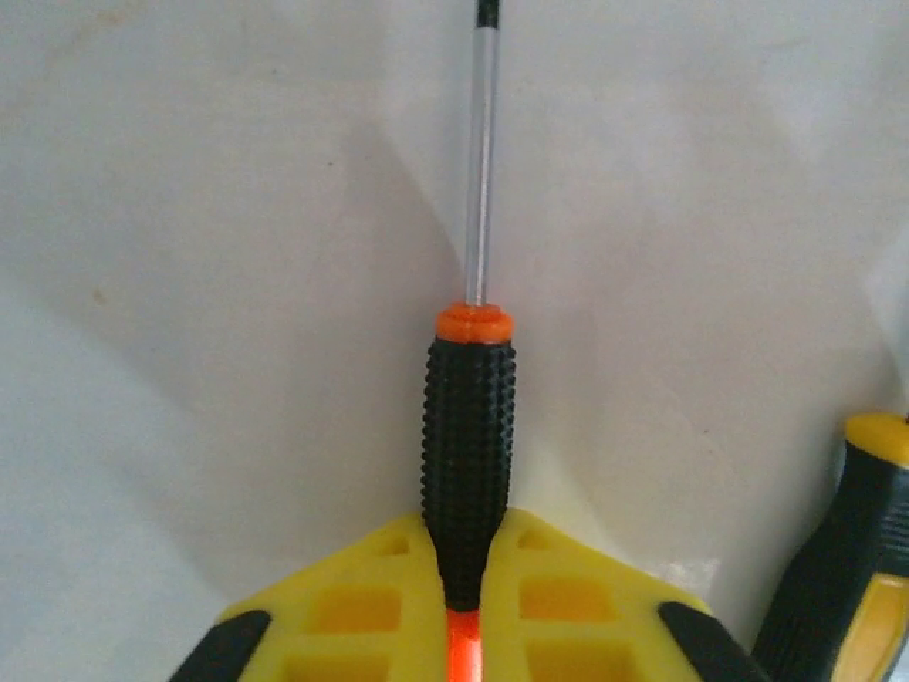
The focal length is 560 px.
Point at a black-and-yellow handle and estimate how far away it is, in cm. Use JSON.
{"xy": [834, 624], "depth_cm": 8.3}
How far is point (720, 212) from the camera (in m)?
0.08
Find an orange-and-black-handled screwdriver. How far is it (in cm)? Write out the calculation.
Pixel: (469, 418)
Endpoints: (436, 337), (509, 341)
Size in the image = √((509 - 436)² + (341 - 337)²) = 73 px
Physical size ≈ 1.0 cm
Distance from the camera = focal length × physical size / size in the image = 560 × 1.0 / 73 = 7.7 cm
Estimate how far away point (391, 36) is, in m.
0.07
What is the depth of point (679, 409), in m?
0.09
